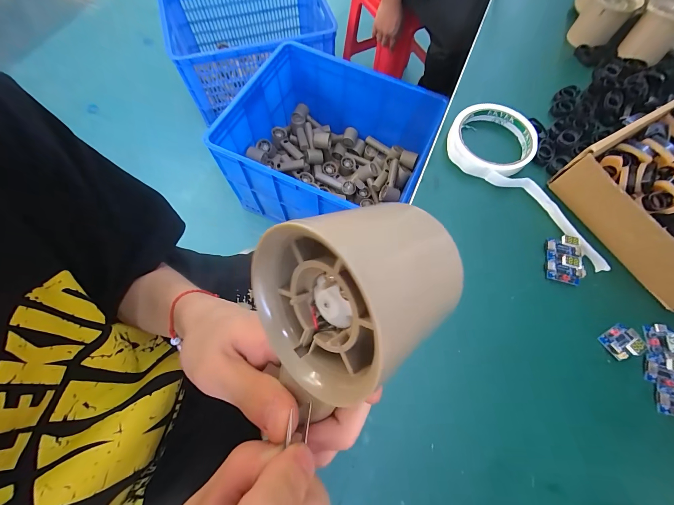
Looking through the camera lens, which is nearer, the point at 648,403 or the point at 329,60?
the point at 648,403

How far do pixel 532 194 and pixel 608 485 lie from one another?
0.252m

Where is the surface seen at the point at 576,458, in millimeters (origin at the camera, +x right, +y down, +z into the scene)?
(186, 160, 220)

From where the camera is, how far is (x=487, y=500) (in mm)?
210

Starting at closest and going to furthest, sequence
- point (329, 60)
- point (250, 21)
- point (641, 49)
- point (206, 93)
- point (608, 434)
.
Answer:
point (608, 434) < point (641, 49) < point (329, 60) < point (206, 93) < point (250, 21)

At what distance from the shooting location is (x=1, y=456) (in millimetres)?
183

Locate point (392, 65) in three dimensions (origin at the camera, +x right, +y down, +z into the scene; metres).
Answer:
(0.200, -0.679, 1.027)

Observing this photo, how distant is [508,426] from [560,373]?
0.218ft

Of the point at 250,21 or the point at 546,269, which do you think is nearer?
the point at 546,269

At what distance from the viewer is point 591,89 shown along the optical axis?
35.3 cm

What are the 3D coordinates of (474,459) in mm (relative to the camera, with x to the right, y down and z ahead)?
(106, 161, 220)

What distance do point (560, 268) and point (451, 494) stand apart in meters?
0.217

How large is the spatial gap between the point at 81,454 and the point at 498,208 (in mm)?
415

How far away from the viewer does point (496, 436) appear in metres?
0.224

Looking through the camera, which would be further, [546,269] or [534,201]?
[534,201]

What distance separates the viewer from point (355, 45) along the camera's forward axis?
1190 millimetres

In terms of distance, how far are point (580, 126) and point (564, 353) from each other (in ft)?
0.825

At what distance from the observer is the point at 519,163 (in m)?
0.302

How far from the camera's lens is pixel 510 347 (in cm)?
25.0

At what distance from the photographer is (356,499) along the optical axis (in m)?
0.208

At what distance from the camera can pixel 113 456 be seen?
211mm

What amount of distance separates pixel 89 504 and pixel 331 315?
242mm

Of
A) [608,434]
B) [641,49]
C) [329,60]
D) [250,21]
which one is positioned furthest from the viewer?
[250,21]
